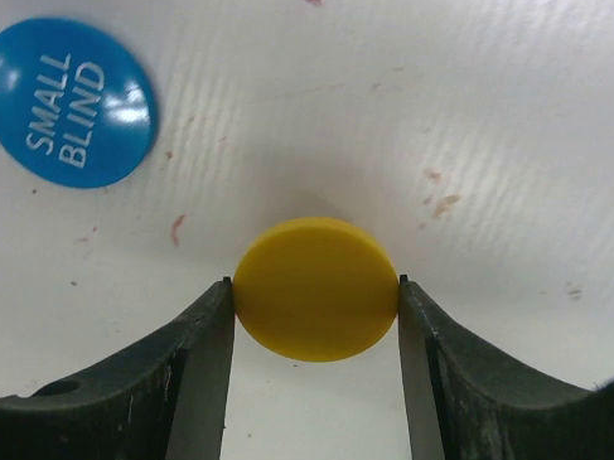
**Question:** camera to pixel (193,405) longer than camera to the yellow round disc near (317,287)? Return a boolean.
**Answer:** False

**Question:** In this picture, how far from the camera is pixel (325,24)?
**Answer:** 0.14 metres

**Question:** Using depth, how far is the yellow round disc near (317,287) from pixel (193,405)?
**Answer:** 0.06 metres

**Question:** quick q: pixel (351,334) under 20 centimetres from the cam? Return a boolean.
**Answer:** True

